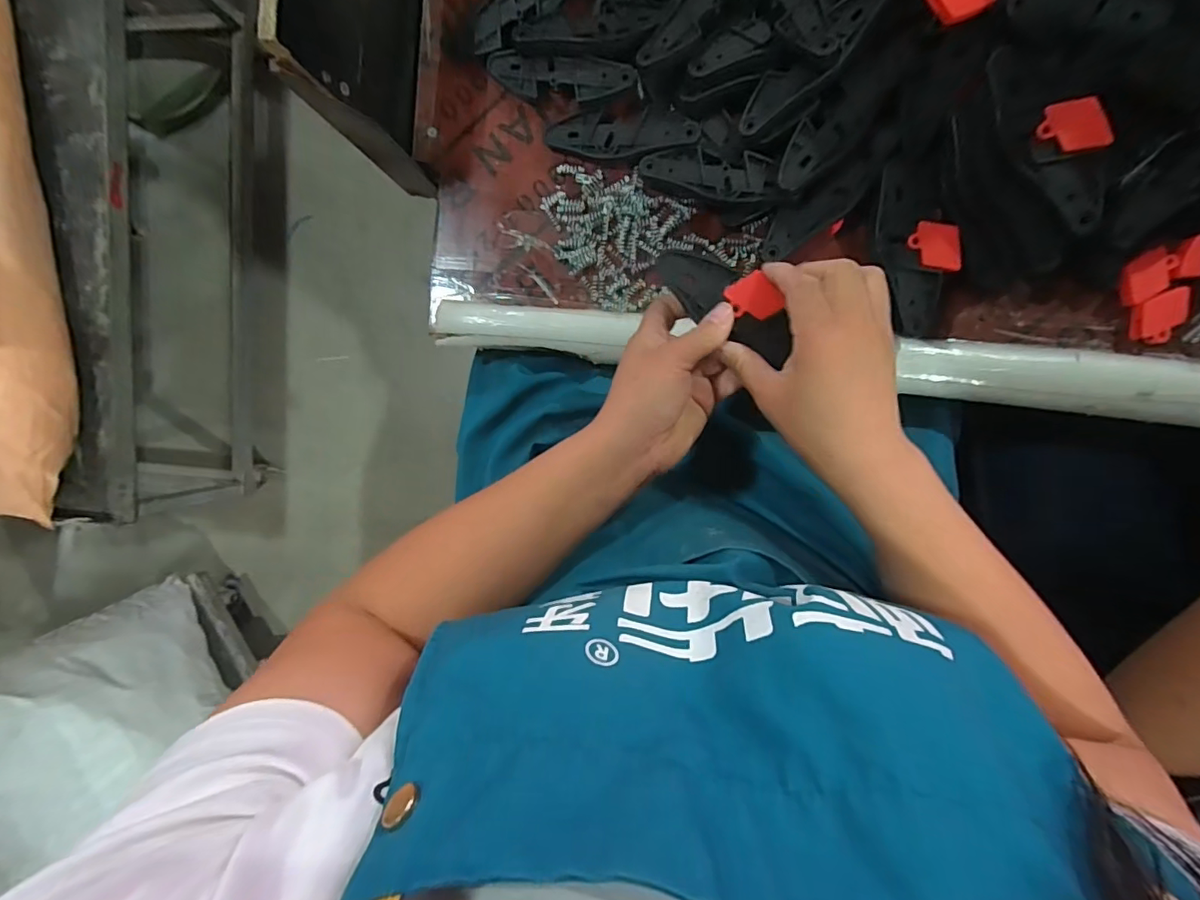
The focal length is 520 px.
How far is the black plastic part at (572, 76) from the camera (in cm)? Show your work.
Edge pixels: (488, 73), (639, 82)
Actual size ≈ 12.1 cm
Size in pixels = √((639 - 488)² + (82 - 73)²) = 151 px
Distance from the camera = focal length · actual size / size in pixels = 520 · 12.1 / 151 = 41.7 cm
